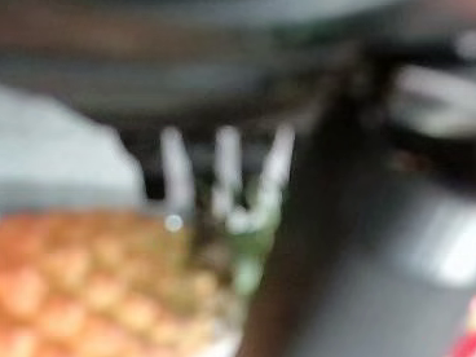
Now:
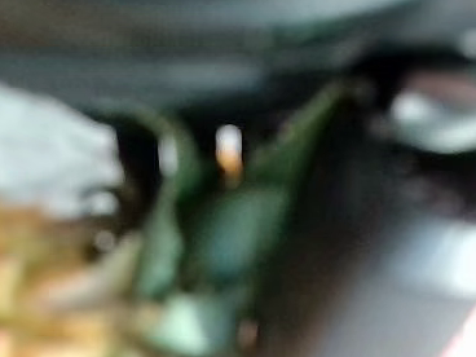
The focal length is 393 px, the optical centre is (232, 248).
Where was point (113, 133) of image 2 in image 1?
on the gripper
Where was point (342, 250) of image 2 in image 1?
on the gripper
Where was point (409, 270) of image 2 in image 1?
on the gripper
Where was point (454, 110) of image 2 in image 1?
on the gripper
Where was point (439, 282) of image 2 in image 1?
on the gripper
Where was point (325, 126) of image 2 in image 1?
on the gripper
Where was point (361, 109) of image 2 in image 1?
on the gripper
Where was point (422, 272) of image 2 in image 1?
on the gripper
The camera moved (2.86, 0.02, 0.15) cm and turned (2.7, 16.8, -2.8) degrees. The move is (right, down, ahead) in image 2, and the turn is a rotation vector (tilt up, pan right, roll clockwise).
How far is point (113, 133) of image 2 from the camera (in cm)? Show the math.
Match in image 1: it moves with the camera, so can't triangulate
Depth ≈ 8.3 cm
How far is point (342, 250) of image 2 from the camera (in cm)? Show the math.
Match in image 1: it moves with the camera, so can't triangulate
Depth ≈ 6.1 cm
